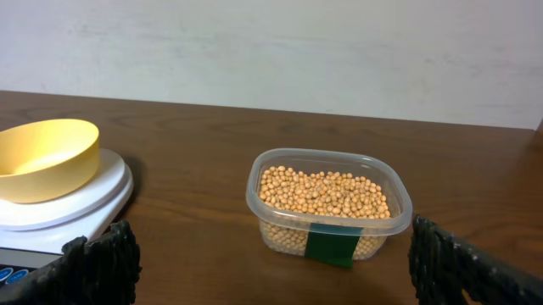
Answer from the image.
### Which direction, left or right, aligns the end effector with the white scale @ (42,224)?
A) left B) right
A) left

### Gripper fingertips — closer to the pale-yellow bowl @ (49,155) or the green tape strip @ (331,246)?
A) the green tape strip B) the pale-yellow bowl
A) the green tape strip

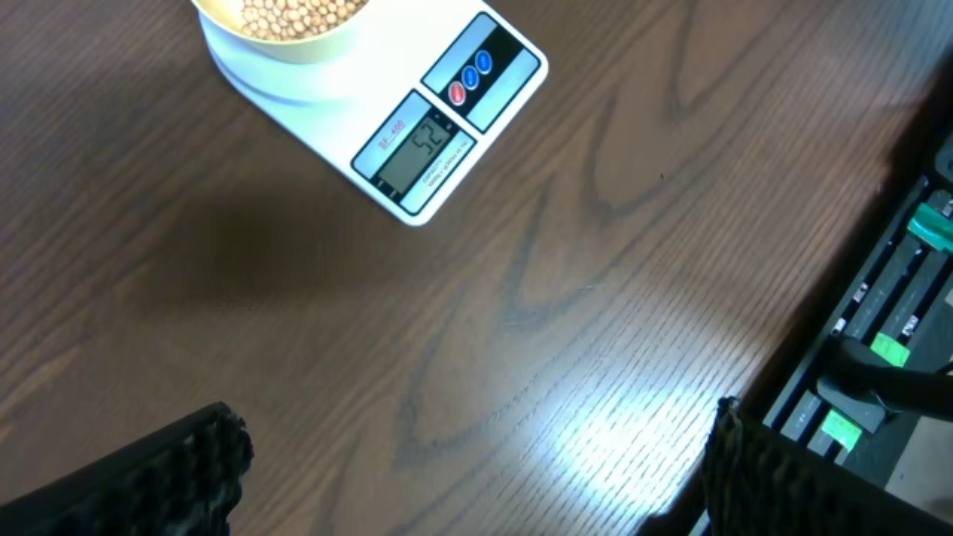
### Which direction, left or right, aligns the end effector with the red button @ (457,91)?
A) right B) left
B) left

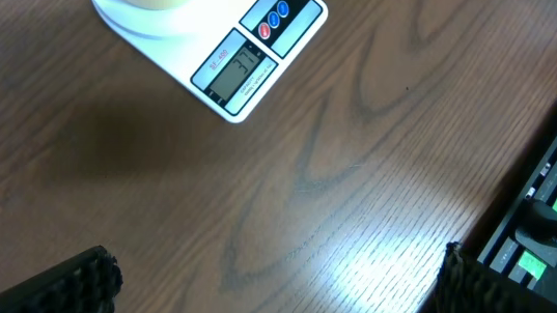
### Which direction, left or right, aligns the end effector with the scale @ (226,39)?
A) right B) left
B) left

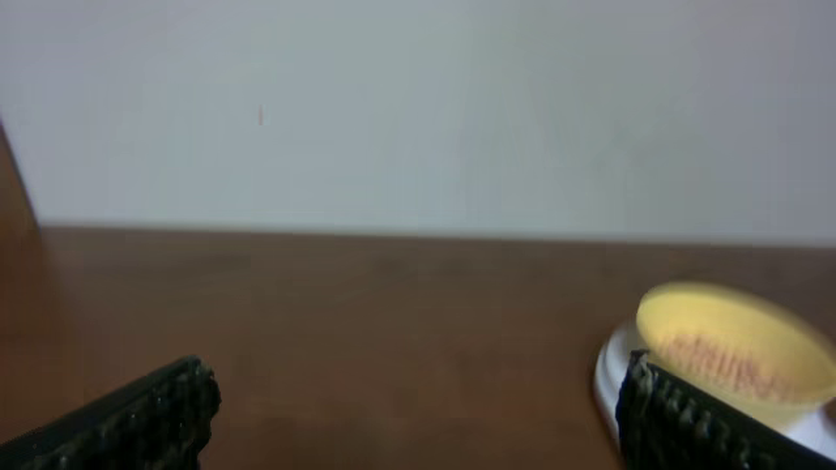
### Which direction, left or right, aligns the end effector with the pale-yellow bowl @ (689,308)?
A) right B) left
A) right

